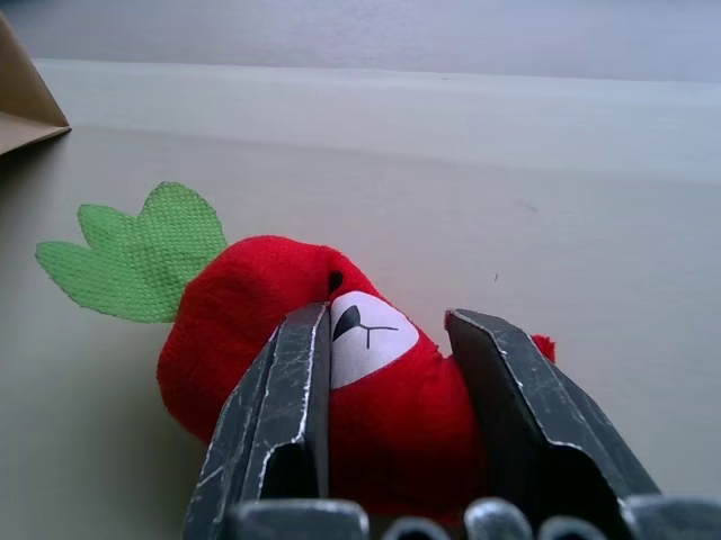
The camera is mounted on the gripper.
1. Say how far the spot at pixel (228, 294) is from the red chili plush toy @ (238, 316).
0.6cm.
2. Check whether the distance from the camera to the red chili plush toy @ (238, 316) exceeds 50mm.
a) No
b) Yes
b
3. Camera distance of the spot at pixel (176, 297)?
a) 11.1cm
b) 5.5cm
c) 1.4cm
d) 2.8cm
a
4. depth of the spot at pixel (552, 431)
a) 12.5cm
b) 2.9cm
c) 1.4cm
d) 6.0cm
d
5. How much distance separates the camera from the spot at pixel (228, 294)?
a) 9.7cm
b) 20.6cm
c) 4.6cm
a
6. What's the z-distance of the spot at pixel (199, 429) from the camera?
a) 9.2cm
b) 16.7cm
a
